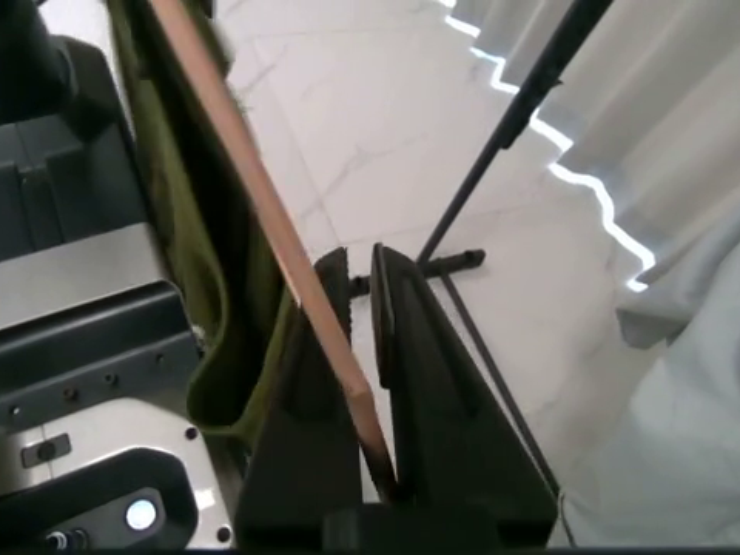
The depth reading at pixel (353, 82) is 1.56 m.
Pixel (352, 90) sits 1.54 m from the camera.
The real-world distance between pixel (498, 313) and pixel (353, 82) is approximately 0.84 m.
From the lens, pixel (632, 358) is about 1.31 m away.
